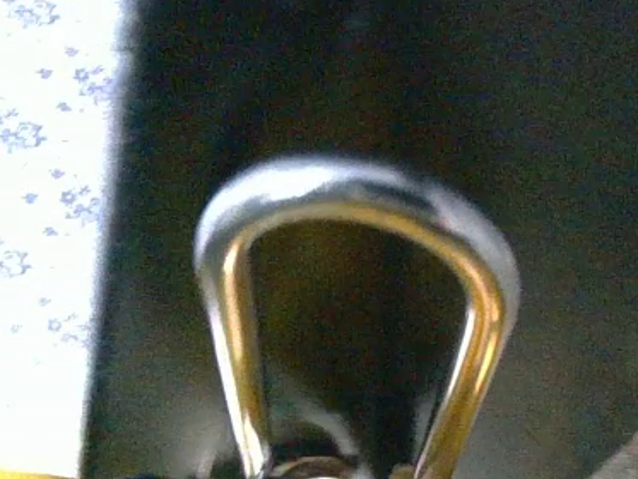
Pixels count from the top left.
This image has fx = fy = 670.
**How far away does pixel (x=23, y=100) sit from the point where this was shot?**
Roughly 0.639 m.

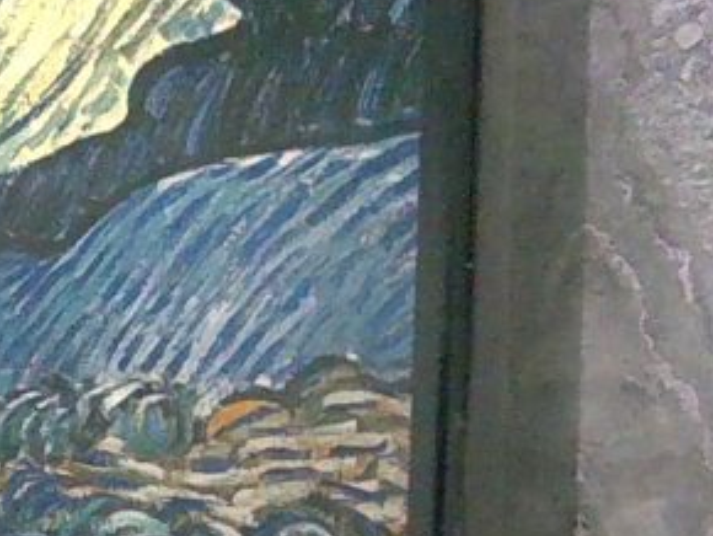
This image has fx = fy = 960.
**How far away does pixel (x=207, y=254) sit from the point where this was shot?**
Roughly 0.084 m.

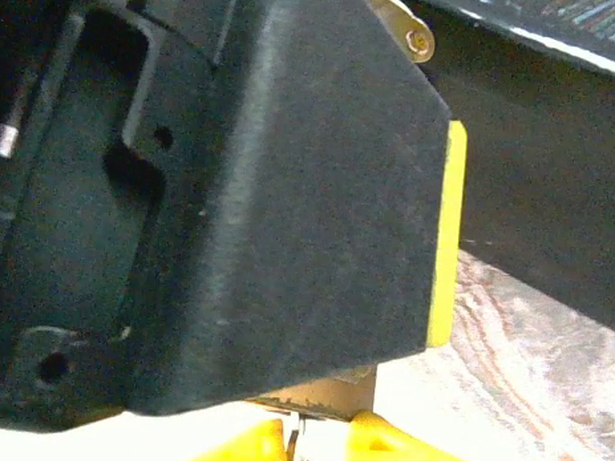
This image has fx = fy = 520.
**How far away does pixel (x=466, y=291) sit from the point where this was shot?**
Roughly 0.156 m.

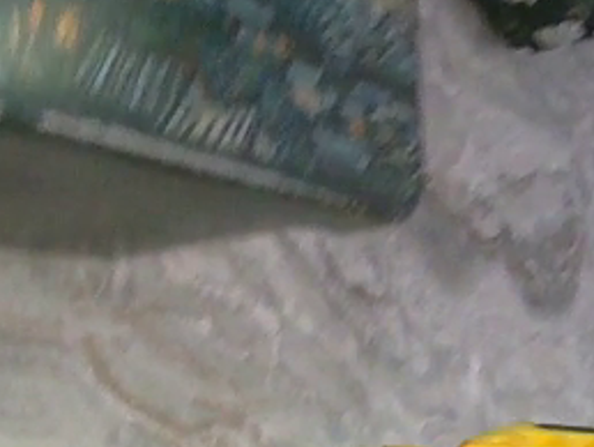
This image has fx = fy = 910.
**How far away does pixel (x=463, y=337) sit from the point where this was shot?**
Roughly 0.381 m.

